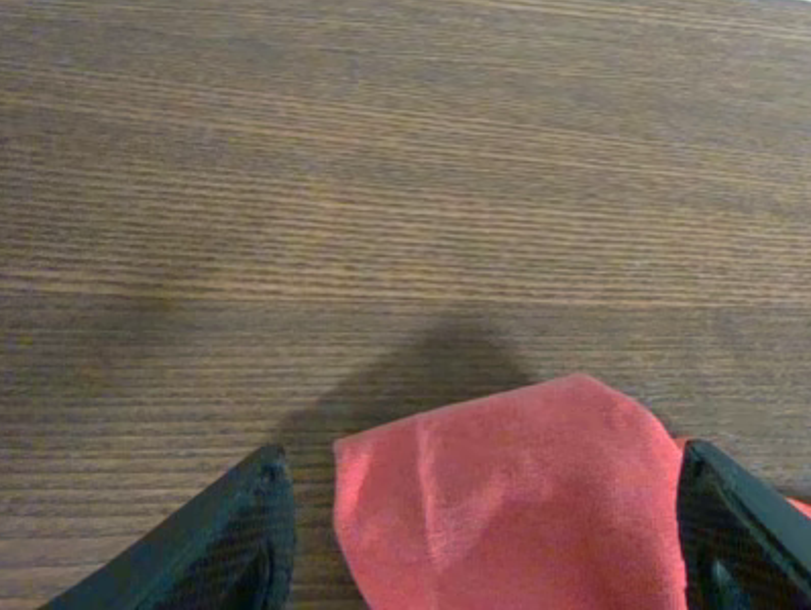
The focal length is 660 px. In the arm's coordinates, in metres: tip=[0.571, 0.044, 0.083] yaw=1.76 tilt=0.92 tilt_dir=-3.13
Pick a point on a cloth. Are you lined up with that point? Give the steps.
Cloth: pixel (504, 494)
Spot straight below the gripper: (422, 506)
Gap right in the picture ≈ 0.018 m
Gap up in the picture ≈ 0.003 m
Picture right, in the arm's axes = (cos(yaw), sin(yaw)) = (cos(1.76), sin(1.76)) = (-0.188, 0.982)
Picture up, in the arm's axes = (-sin(yaw), cos(yaw)) = (-0.982, -0.188)
Move = gap right × picture right + gap up × picture up = 0.018 × (-0.188, 0.982) + 0.003 × (-0.982, -0.188) = (-0.006, 0.017) m
Goal = tip + move = (0.571, 0.044) + (-0.006, 0.017) = (0.565, 0.061) m
Length of the move = √((-0.006)² + 0.017²) = 0.018 m
Lined up (within 0.02 m)? 0.018 < 0.02, so yes
